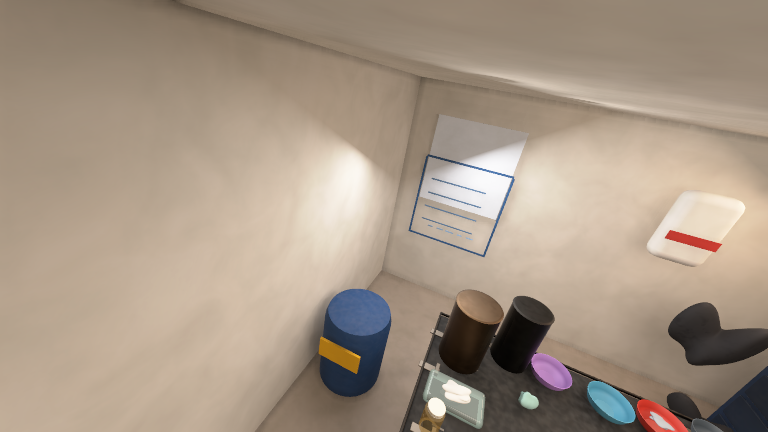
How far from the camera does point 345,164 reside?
6.725 feet

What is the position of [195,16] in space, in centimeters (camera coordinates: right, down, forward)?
(-57.7, -61.1, 86.1)

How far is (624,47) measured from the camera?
15.57 inches

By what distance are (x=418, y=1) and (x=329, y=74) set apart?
133.3 cm

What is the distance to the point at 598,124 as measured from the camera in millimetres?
2539

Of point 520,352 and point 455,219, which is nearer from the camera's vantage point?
point 520,352

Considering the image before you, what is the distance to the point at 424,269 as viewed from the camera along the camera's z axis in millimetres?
3788

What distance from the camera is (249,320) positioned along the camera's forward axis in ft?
5.211

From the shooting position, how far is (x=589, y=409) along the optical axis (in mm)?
1824

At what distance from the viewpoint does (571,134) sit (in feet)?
8.669

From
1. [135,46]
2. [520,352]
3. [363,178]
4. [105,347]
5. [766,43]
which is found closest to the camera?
[766,43]

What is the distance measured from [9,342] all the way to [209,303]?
592mm

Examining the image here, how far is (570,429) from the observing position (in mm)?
1687

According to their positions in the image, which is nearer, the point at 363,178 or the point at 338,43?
the point at 338,43

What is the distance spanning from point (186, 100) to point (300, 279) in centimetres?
134.4

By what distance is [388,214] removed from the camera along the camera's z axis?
3.495 metres

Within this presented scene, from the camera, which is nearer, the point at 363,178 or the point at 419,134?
the point at 363,178

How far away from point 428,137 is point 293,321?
2309 millimetres

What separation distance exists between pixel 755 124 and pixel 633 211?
169.7 cm

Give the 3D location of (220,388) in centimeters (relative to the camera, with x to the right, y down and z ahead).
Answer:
(-89.7, 94.6, 154.2)

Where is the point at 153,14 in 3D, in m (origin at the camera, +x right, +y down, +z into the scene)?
(-0.629, -0.550, 0.767)

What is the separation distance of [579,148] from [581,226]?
795 millimetres

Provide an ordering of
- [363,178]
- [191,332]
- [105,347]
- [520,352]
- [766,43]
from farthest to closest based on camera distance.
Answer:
[363,178] → [520,352] → [191,332] → [105,347] → [766,43]
